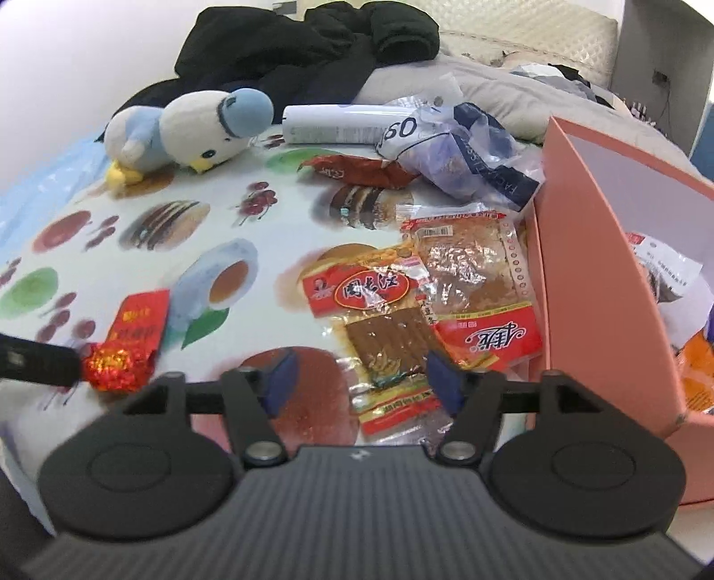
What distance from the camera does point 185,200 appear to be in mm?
357

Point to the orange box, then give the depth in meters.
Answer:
(594,277), 0.136 meters

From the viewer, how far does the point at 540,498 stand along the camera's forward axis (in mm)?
39

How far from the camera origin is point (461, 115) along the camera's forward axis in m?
0.321

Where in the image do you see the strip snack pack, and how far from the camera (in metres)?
[379, 330], 0.226 metres

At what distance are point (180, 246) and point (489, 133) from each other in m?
0.343

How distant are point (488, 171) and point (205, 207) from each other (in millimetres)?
307

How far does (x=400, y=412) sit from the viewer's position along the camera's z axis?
0.592ft

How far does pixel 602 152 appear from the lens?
11.07 inches

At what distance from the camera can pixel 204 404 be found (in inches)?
3.12

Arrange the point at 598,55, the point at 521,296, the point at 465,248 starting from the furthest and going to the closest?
the point at 598,55
the point at 465,248
the point at 521,296

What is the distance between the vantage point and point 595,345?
0.118m

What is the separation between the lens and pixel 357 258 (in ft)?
0.930

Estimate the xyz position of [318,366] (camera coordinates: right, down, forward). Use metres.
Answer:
(-0.027, 0.058, 0.204)

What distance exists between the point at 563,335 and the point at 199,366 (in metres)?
0.227

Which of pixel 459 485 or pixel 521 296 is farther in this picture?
pixel 521 296

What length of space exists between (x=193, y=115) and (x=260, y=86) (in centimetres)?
22.6

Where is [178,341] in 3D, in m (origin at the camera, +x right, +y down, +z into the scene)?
(-0.132, 0.048, 0.209)

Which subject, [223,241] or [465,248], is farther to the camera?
[223,241]
